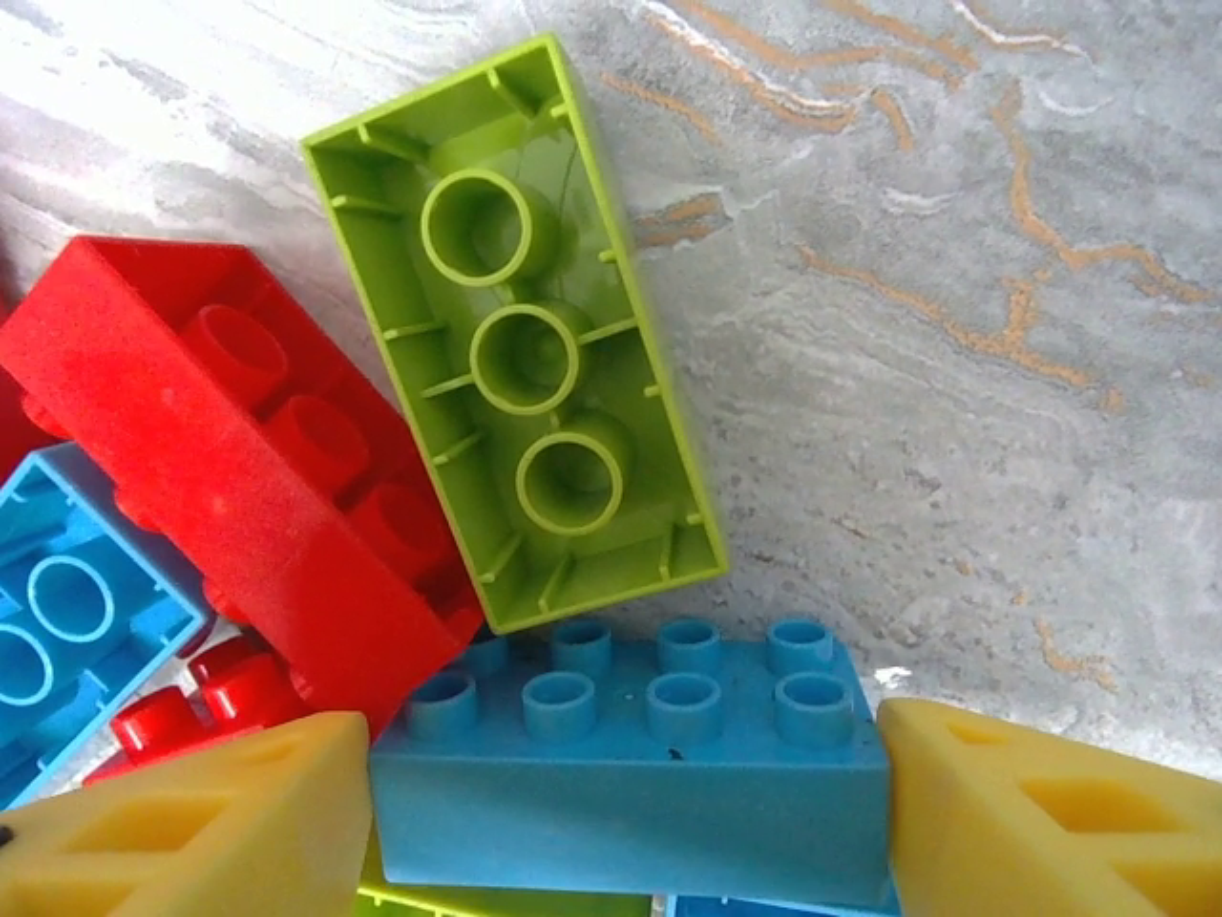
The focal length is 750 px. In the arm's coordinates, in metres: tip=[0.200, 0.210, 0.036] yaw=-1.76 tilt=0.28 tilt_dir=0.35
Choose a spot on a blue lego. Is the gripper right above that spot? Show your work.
Blue lego: pixel (684, 763)
Going straight down, the gripper lands at: (622, 741)
Gap right in the image ≈ 0.009 m
Gap up in the image ≈ 0.003 m
Image right, in the arm's axes = (cos(yaw), sin(yaw)) = (cos(-1.76), sin(-1.76)) = (-0.188, -0.982)
Image up, in the arm's axes = (-sin(yaw), cos(yaw)) = (0.982, -0.188)
Move = gap right × image right + gap up × image up = 0.009 × (-0.188, -0.982) + 0.003 × (0.982, -0.188) = (0.001, -0.009) m
Target = tip + move = (0.200, 0.210) + (0.001, -0.009) = (0.201, 0.201) m
Length of the move = √(0.001² + (-0.009)²) = 0.009 m
Lined up (within 0.02 m)? 0.009 < 0.02, so yes
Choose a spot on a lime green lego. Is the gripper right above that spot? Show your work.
Lime green lego: pixel (472, 205)
Going straight down, the gripper lands at: (622, 741)
Gap right in the image ≈ -0.020 m
Gap up in the image ≈ 0.066 m
Image right, in the arm's axes = (cos(yaw), sin(yaw)) = (cos(-1.76), sin(-1.76)) = (-0.188, -0.982)
Image up, in the arm's axes = (-sin(yaw), cos(yaw)) = (0.982, -0.188)
Move = gap right × image right + gap up × image up = -0.020 × (-0.188, -0.982) + 0.066 × (0.982, -0.188) = (0.069, 0.007) m
Target = tip + move = (0.200, 0.210) + (0.069, 0.007) = (0.269, 0.217) m
Length of the move = √(0.069² + 0.007²) = 0.069 m
Lined up (within 0.02 m)? 0.069 ≥ 0.02, so no
